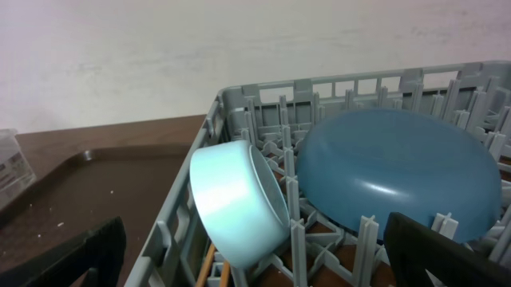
Follow the gripper's pointing line: does it get within 29 mm of the white bowl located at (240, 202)? True or false? -> false
How much more must the gripper move forward for its fingers to be level with the white bowl? (Unit: mm) -> 83 mm
